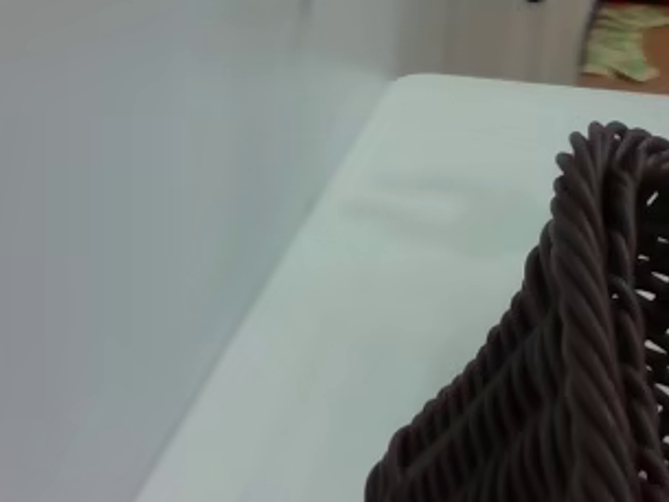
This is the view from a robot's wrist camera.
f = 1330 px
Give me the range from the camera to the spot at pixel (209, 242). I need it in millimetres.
591 millimetres

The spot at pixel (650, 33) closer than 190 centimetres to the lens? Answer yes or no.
no

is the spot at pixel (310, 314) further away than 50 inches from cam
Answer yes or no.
no

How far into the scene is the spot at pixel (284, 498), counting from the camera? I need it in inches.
21.6 inches

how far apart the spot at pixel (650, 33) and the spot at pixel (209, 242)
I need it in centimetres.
243.5 centimetres

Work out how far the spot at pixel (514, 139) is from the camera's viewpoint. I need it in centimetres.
82.9 centimetres

